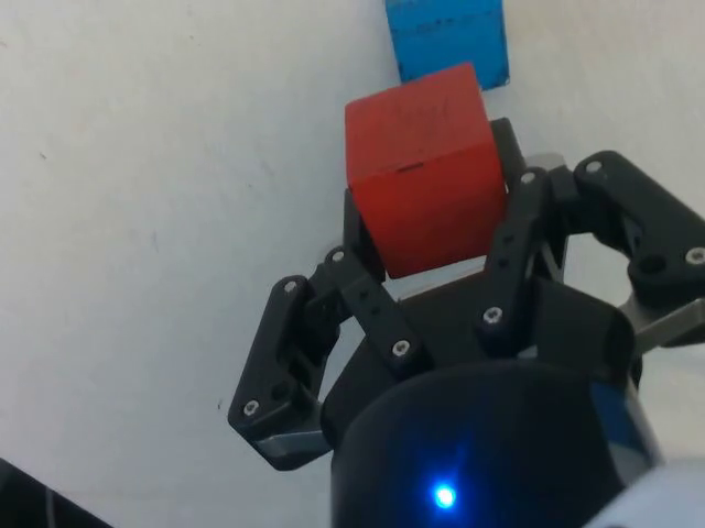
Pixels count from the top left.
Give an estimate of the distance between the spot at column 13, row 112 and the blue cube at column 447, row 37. 253 mm
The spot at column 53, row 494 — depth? 685 mm
